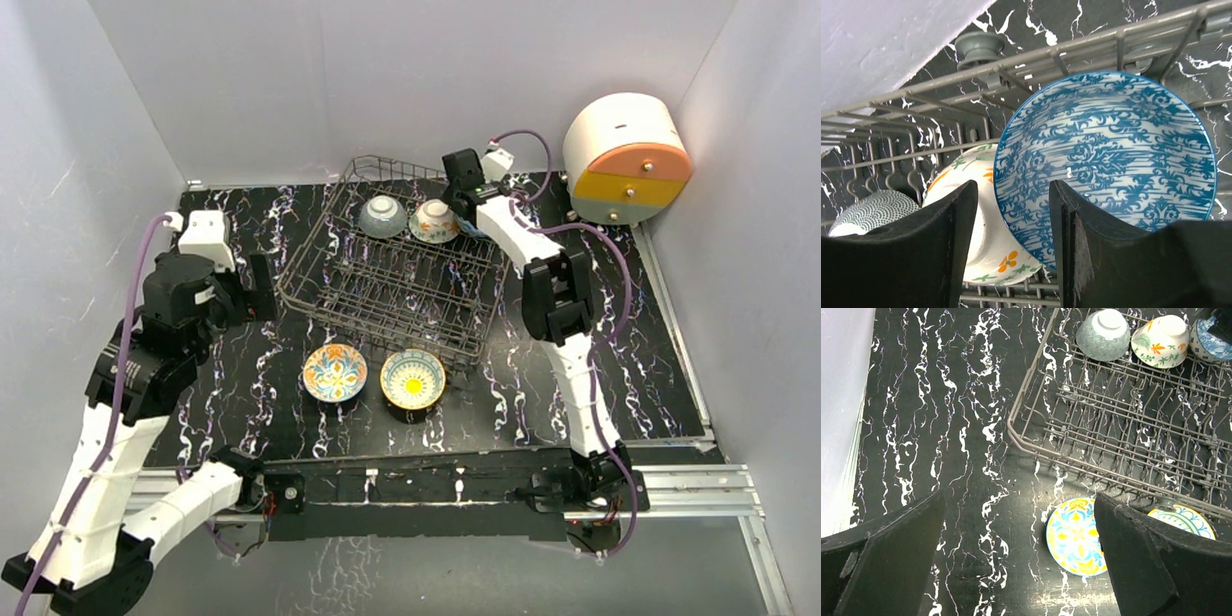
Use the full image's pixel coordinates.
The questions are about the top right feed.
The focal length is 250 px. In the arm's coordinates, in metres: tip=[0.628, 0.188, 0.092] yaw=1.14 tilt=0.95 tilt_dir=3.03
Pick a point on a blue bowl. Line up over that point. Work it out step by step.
Blue bowl: pixel (1110, 160)
Where the gripper would land: (1017, 183)
Offset right in the picture: about 0.052 m
Offset up in the picture: about 0.014 m
Picture right, in the arm's axes = (cos(yaw), sin(yaw)) = (cos(1.14), sin(1.14)) = (0.418, 0.909)
Picture up, in the arm's axes = (-sin(yaw), cos(yaw)) = (-0.909, 0.418)
Move = offset right * picture right + offset up * picture up = 0.052 * (0.418, 0.909) + 0.014 * (-0.909, 0.418) = (0.009, 0.053) m
Goal = tip + move = (0.628, 0.188) + (0.009, 0.053) = (0.637, 0.241) m
Distance to move = sqrt(0.009^2 + 0.053^2) = 0.054 m
Lined up before the move (within 0.02 m)? 0.054 >= 0.02, so no
